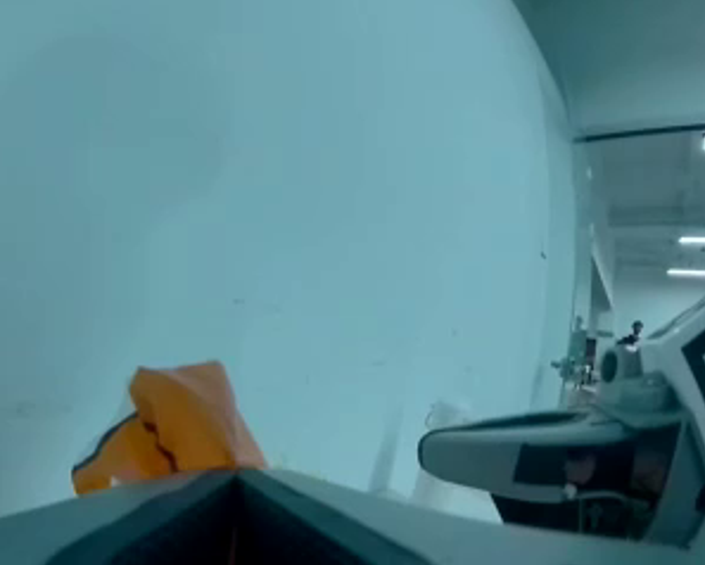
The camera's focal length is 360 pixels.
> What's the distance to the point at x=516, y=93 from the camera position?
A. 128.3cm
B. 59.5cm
A.
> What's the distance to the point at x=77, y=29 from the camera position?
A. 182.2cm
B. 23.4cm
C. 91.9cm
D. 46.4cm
B.
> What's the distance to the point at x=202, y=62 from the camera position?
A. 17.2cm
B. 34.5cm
B.
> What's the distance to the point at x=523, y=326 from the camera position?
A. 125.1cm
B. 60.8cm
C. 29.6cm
A.
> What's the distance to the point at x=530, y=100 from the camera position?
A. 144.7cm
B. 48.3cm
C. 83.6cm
A.
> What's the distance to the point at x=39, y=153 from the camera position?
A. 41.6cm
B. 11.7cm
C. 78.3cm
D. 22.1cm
D.
